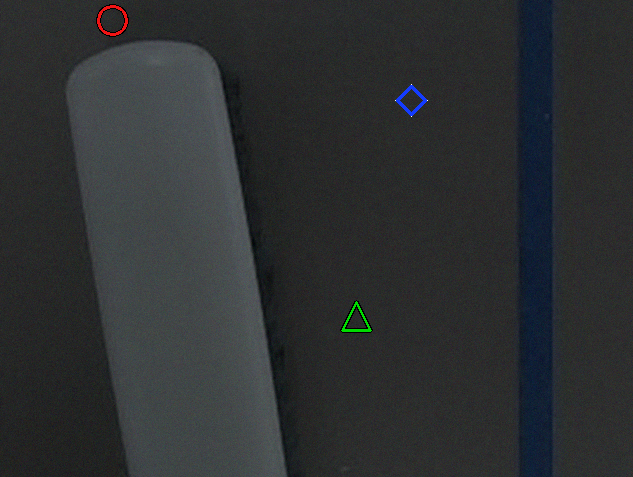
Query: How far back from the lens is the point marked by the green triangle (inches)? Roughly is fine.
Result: Looks like 13 in.
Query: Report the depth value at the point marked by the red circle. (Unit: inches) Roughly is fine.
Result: 13 in.
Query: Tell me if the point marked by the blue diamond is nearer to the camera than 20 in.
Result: Yep.
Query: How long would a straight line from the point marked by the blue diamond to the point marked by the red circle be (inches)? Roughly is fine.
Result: It comes to 4 in.
